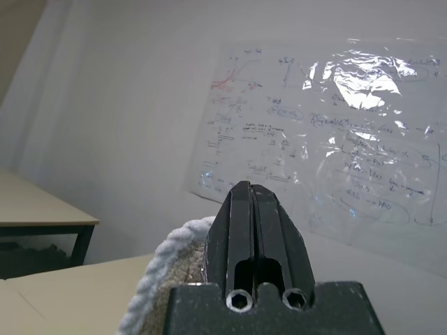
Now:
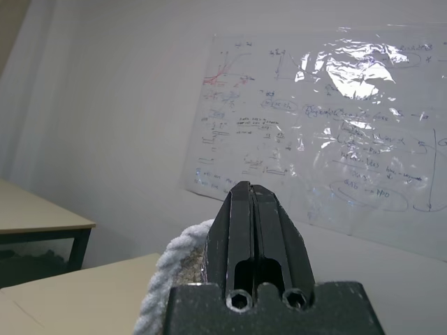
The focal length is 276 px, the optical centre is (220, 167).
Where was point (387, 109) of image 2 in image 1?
[393, 121]
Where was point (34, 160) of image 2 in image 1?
[42, 155]
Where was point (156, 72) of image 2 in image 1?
[166, 74]
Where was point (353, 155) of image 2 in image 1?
[357, 166]
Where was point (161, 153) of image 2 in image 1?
[167, 155]
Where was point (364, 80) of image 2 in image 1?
[371, 92]
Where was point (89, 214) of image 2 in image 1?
[93, 211]
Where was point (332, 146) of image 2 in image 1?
[335, 156]
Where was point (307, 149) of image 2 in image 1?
[311, 158]
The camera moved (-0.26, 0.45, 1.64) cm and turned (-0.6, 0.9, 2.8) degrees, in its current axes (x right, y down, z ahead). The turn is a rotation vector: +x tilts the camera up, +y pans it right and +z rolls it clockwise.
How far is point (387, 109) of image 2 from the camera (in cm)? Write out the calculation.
Same point in image 1: (393, 121)
Lens distortion: small
Without the rotation = (393, 121) rotated by (0.6, -0.9, -2.8) degrees = (385, 110)
Disparity in x = 385 - 387 = -2 px, too small to triangulate
Estimated depth ≈ 116.3 cm
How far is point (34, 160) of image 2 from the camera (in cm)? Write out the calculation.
Same point in image 1: (42, 155)
Lens distortion: small
Without the rotation = (42, 155) rotated by (0.6, -0.9, -2.8) degrees = (35, 161)
Disparity in x = 35 - 34 = 1 px, too small to triangulate
Estimated depth ≈ 212.3 cm
